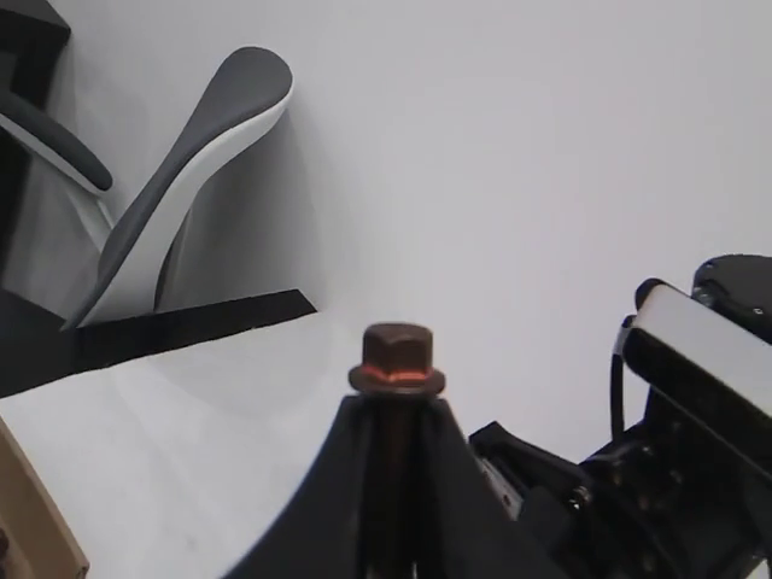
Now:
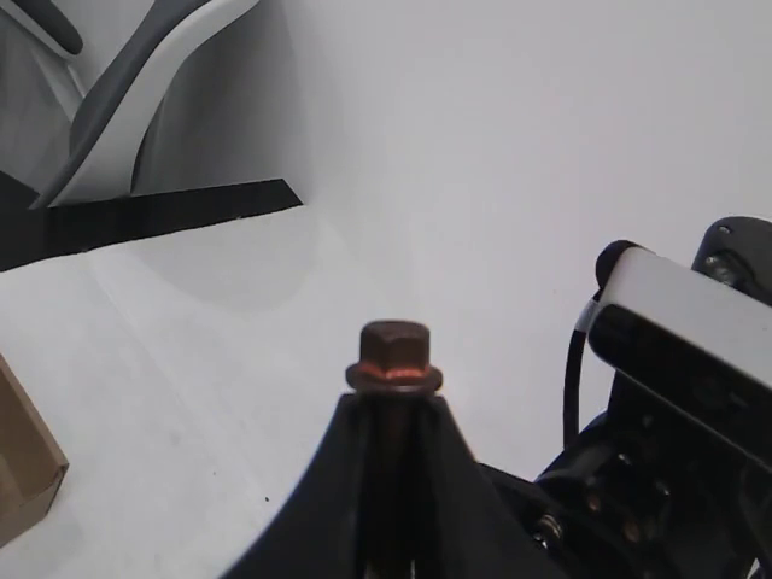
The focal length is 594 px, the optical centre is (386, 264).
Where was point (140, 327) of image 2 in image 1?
[158, 437]
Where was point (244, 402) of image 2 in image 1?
[260, 508]
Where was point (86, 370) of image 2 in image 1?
[105, 482]
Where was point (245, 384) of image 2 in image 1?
[261, 490]
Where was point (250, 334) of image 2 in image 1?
[266, 440]
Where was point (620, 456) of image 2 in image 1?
moved
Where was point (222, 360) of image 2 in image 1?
[238, 466]
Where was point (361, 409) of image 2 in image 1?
on the gripper
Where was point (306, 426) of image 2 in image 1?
hidden
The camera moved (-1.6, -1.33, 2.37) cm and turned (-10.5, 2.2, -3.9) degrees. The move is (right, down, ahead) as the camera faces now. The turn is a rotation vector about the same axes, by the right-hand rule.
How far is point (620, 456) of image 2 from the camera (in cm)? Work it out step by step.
Same point in image 1: it moved, so can't triangulate
Depth ≈ 19.5 cm
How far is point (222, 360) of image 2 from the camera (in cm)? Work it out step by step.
Same point in image 1: (238, 466)
Lens distortion: small
Corrected for the turn = (238, 466) rotated by (10.5, -2.2, 3.9) degrees = (211, 341)
Disparity in y = 341 - 360 = -19 px
Pixels from centre = 341 - 264 = 77 px
Depth = (focal length * move down - pixels from centre * move ahead) / disparity = (594 * (-1.33) - 77 * 2.37) / (-19) = (-790.02 - 182.49) / (-19) = -972.51 / (-19) = 51.2 cm
